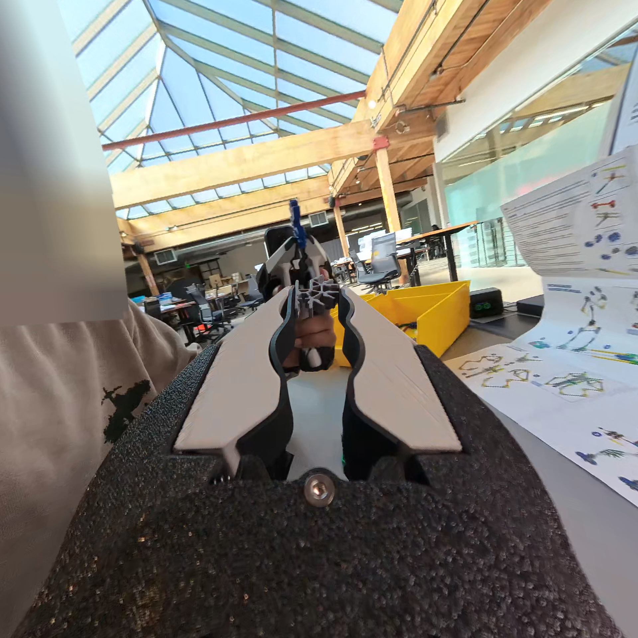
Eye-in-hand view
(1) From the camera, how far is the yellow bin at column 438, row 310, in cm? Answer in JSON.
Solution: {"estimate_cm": 47.2}
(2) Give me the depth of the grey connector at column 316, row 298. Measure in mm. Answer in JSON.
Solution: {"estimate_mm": 142}
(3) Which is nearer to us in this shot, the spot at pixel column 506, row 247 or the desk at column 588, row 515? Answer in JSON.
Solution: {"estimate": "desk at column 588, row 515"}
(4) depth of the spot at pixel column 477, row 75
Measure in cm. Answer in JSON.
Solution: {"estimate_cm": 436.6}
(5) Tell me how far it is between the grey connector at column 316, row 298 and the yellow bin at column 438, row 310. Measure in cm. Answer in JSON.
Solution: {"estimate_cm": 39.3}
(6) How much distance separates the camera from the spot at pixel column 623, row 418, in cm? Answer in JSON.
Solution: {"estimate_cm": 26.2}
